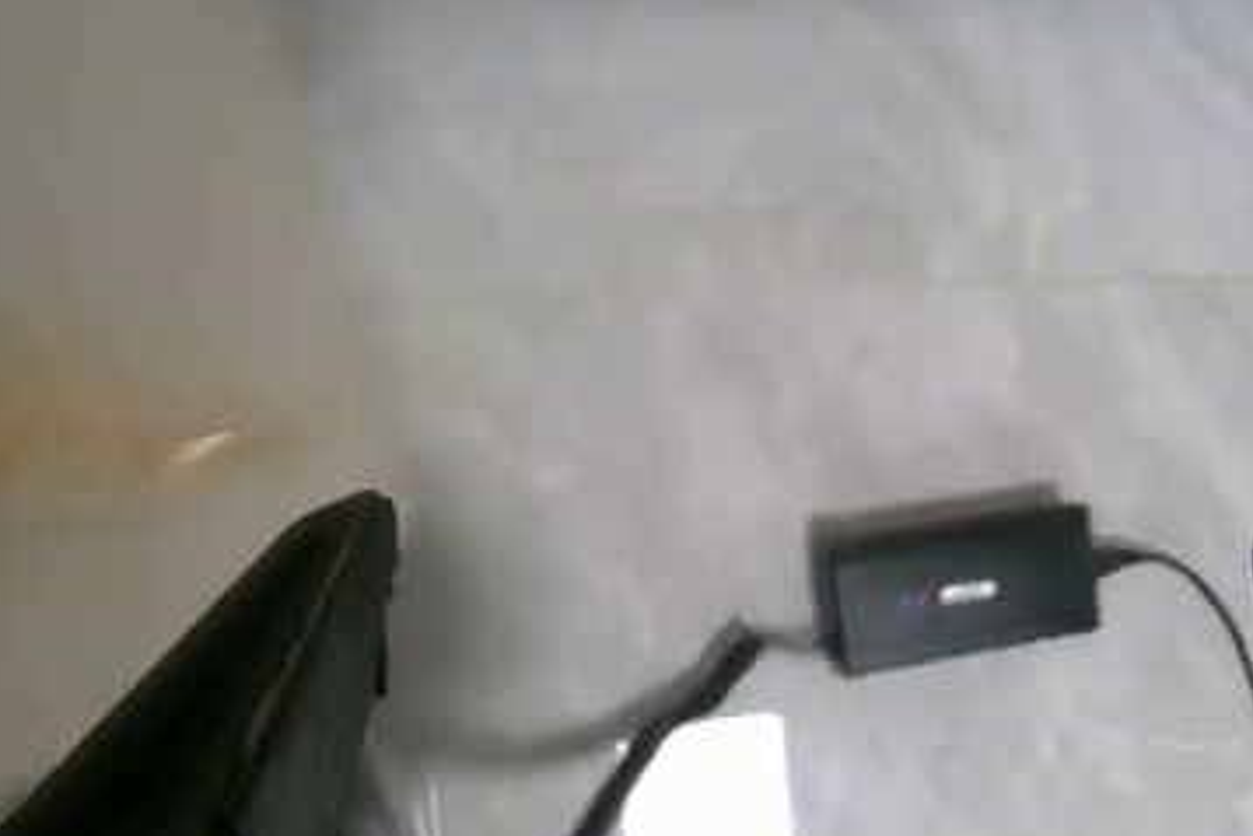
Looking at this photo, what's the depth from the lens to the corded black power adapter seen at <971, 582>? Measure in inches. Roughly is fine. I'd estimate 32 in.
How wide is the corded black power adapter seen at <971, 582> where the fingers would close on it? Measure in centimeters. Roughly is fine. 10 cm
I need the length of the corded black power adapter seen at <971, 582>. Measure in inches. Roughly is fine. Somewhere around 8 in.
